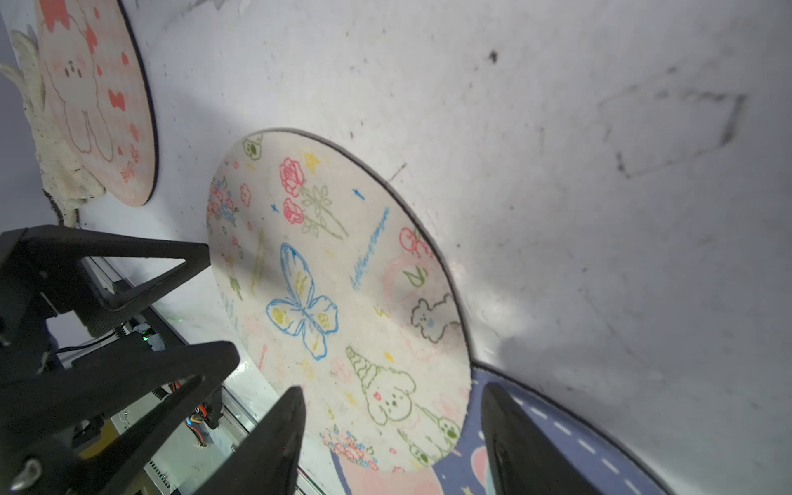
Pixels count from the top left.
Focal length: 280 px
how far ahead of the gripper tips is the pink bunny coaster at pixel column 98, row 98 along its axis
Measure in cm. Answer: 16.8 cm
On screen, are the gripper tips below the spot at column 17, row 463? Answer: No
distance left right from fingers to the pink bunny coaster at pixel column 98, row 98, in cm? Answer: Left by 22.4 cm
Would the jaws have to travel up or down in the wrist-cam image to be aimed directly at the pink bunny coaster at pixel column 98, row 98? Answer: Up
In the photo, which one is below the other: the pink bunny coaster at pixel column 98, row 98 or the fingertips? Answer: The fingertips
